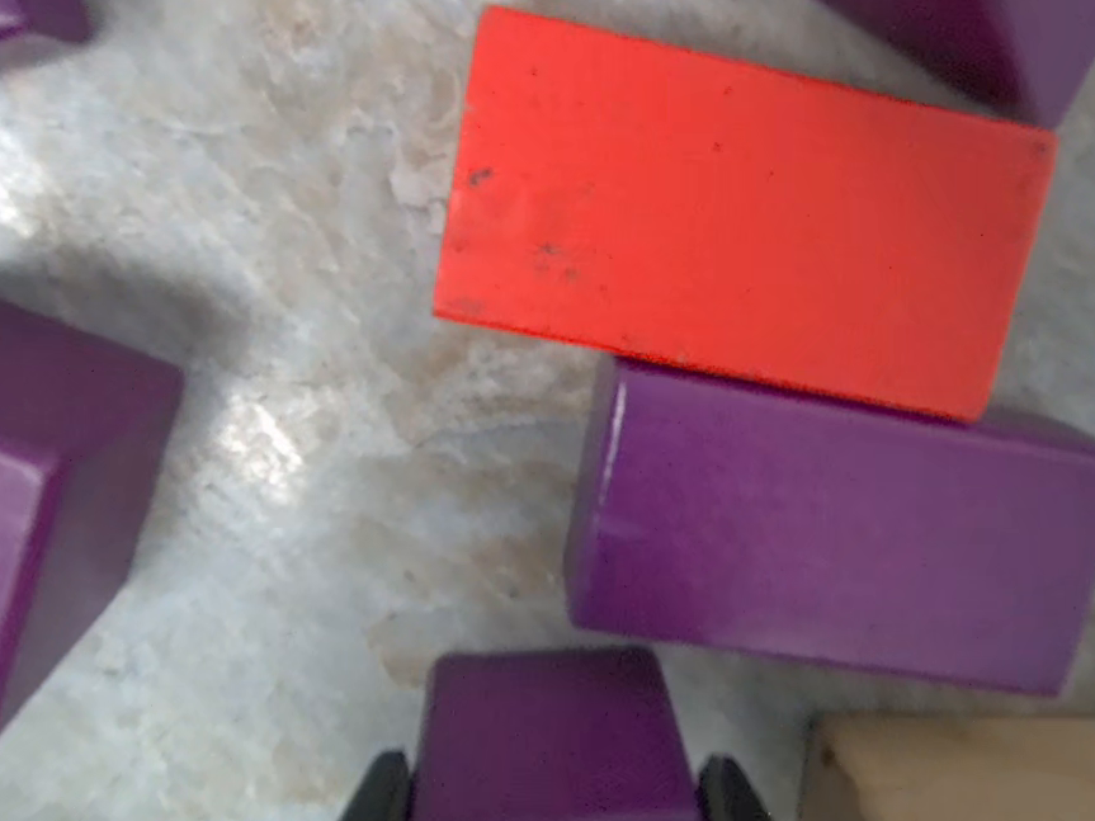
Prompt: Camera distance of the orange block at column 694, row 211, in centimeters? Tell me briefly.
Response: The distance between the lens and the orange block at column 694, row 211 is 8.4 centimeters.

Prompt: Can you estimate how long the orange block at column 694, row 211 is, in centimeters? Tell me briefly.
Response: The estimated length of the orange block at column 694, row 211 is 5.8 centimeters.

